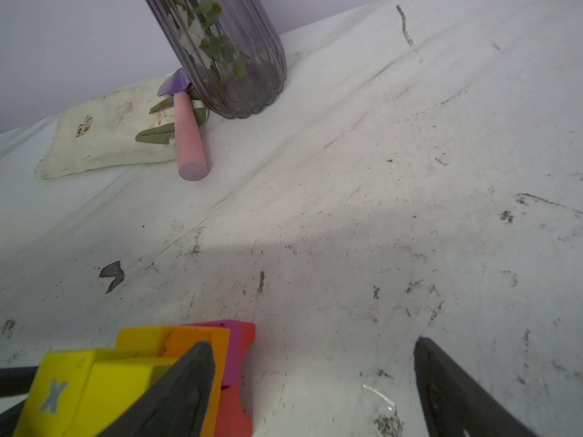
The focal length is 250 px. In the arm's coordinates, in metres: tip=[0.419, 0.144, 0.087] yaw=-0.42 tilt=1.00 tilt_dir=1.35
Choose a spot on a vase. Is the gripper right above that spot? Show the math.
Vase: pixel (223, 38)
Spot straight below the gripper: (340, 352)
Gap right in the picture ≈ -0.068 m
Gap up in the picture ≈ 0.217 m
Picture right, in the arm's axes = (cos(yaw), sin(yaw)) = (cos(-0.42), sin(-0.42)) = (0.913, -0.408)
Picture up, in the arm's axes = (-sin(yaw), cos(yaw)) = (0.408, 0.913)
Move = gap right · picture right + gap up · picture up = -0.068 · (0.913, -0.408) + 0.217 · (0.408, 0.913) = (0.026, 0.226) m
Goal = tip + move = (0.419, 0.144) + (0.026, 0.226) = (0.445, 0.370) m
Distance to move = √(0.026² + 0.226²) = 0.227 m
Lined up (within 0.02 m)? 0.227 ≥ 0.02, so no
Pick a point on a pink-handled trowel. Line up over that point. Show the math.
Pink-handled trowel: pixel (194, 170)
Spot straight below the gripper: (340, 352)
Gap right in the picture ≈ -0.127 m
Gap up in the picture ≈ 0.146 m
Picture right, in the arm's axes = (cos(yaw), sin(yaw)) = (cos(-0.42), sin(-0.42)) = (0.913, -0.408)
Picture up, in the arm's axes = (-sin(yaw), cos(yaw)) = (0.408, 0.913)
Move = gap right · picture right + gap up · picture up = -0.127 · (0.913, -0.408) + 0.146 · (0.408, 0.913) = (-0.056, 0.185) m
Goal = tip + move = (0.419, 0.144) + (-0.056, 0.185) = (0.363, 0.329) m
Distance to move = √((-0.056)² + 0.185²) = 0.193 m
Already lined up (within 0.02 m)? 0.193 ≥ 0.02, so no
